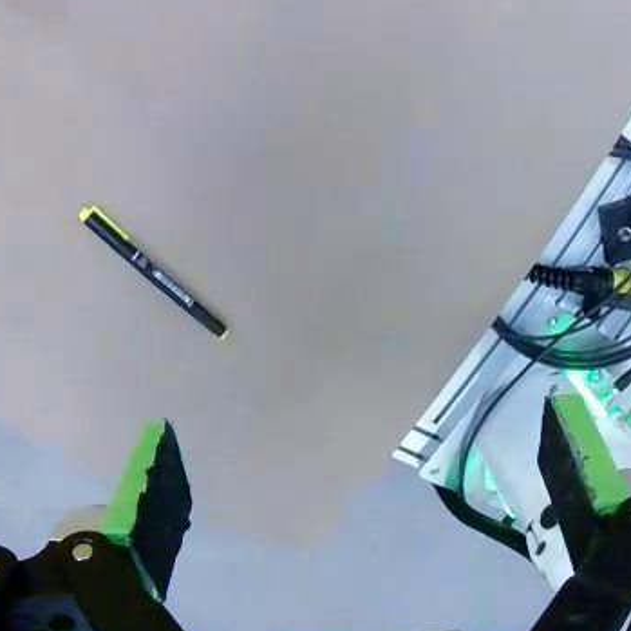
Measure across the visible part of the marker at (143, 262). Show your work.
True size ≈ 13.5 cm
Edge pixels: (83, 209), (225, 335)
Size in the image = √((225 − 83)² + (335 − 209)²) = 190 px
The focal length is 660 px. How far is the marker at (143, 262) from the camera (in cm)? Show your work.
Depth = focal length × true size ÷ size in the image = 660 × 13.5 ÷ 190 = 46.9 cm
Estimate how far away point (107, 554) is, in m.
0.09
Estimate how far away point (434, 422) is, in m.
0.67
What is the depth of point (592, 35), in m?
0.41
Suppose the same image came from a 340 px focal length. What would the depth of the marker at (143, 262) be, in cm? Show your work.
Depth = focal length × true size ÷ size in the image = 340 × 13.5 ÷ 190 = 24.2 cm
